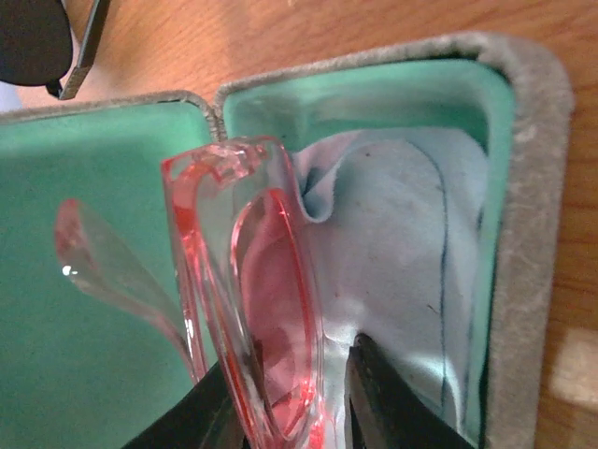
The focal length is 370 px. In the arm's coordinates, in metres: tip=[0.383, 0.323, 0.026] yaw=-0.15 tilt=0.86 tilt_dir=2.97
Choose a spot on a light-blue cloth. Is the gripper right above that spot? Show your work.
Light-blue cloth: pixel (402, 243)
Going straight down, the gripper lands at: (304, 347)
Gap right in the picture ≈ 0.018 m
Gap up in the picture ≈ 0.034 m
Picture right, in the arm's axes = (cos(yaw), sin(yaw)) = (cos(-0.15), sin(-0.15)) = (0.989, -0.149)
Picture up, in the arm's axes = (-sin(yaw), cos(yaw)) = (0.149, 0.989)
Move = gap right × picture right + gap up × picture up = 0.018 × (0.989, -0.149) + 0.034 × (0.149, 0.989) = (0.023, 0.031) m
New position = tip + move = (0.383, 0.323) + (0.023, 0.031) = (0.406, 0.354) m
Length of the move = √(0.023² + 0.031²) = 0.039 m
Lined up (within 0.02 m)? 0.039 ≥ 0.02, so no
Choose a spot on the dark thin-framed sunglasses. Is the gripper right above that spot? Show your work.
Dark thin-framed sunglasses: pixel (33, 37)
Going straight down, the gripper lands at: (304, 347)
Gap right in the picture ≈ -0.187 m
Gap up in the picture ≈ 0.076 m
Picture right, in the arm's axes = (cos(yaw), sin(yaw)) = (cos(-0.15), sin(-0.15)) = (0.989, -0.149)
Picture up, in the arm's axes = (-sin(yaw), cos(yaw)) = (0.149, 0.989)
Move = gap right × picture right + gap up × picture up = -0.187 × (0.989, -0.149) + 0.076 × (0.149, 0.989) = (-0.174, 0.103) m
New position = tip + move = (0.383, 0.323) + (-0.174, 0.103) = (0.209, 0.426) m
Length of the move = √((-0.174)² + 0.103²) = 0.202 m
Lined up (within 0.02 m)? 0.202 ≥ 0.02, so no
